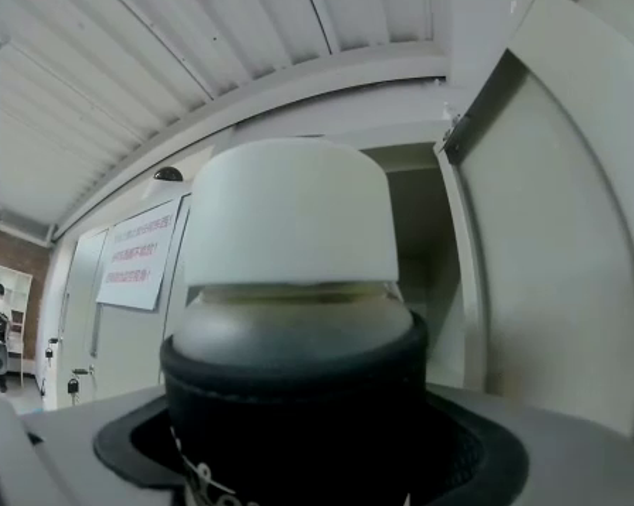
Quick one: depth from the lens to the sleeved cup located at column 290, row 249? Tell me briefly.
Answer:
Roughly 7.8 cm from the viewpoint.
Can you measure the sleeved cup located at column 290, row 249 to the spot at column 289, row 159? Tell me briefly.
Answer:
3.7 cm or so.
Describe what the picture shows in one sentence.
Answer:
A wide-angle view shows a bottle with a white lid and a dark sleeve up close, with an open cabinet door on the right, a sign with red writing on the left and a ridged white ceiling above.
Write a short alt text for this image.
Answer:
A white-capped bottle in a black sleeve stands close to the camera in front of pale lockers.
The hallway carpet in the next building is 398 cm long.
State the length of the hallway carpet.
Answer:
398 cm
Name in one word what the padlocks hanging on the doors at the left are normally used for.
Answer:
Security
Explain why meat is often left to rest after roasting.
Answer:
Resting lets the juices settle back through the meat so that it stays moist when sliced.
